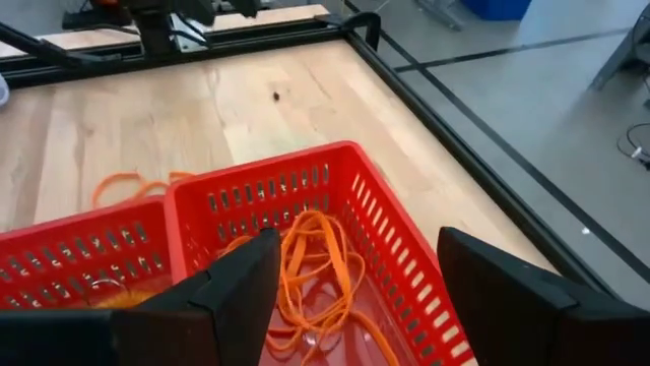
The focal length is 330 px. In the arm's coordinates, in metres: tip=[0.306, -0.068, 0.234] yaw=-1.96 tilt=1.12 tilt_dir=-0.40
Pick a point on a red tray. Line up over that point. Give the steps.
Red tray: at (391, 253)
Going straight down, the gripper lands at: (341, 340)
Offset right in the picture ≈ 0.027 m
Offset up in the picture ≈ 0.037 m
Picture right, in the arm's axes = (cos(yaw), sin(yaw)) = (cos(-1.96), sin(-1.96)) = (-0.379, -0.925)
Picture up, in the arm's axes = (-sin(yaw), cos(yaw)) = (0.925, -0.379)
Move = offset right × picture right + offset up × picture up = 0.027 × (-0.379, -0.925) + 0.037 × (0.925, -0.379) = (0.024, -0.039) m
Goal = tip + move = (0.306, -0.068) + (0.024, -0.039) = (0.330, -0.107) m
Length of the move = √(0.024² + (-0.039)²) = 0.046 m
Already lined up (within 0.02 m)? 0.046 ≥ 0.02, so no
